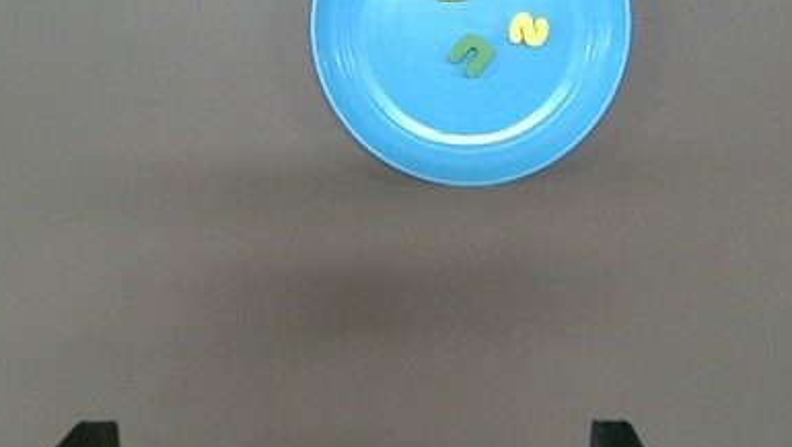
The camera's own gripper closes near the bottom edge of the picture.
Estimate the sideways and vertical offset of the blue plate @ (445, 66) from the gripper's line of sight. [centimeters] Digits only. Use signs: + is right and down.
(+3.4, -7.6)
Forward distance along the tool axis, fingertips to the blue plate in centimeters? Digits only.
35.8
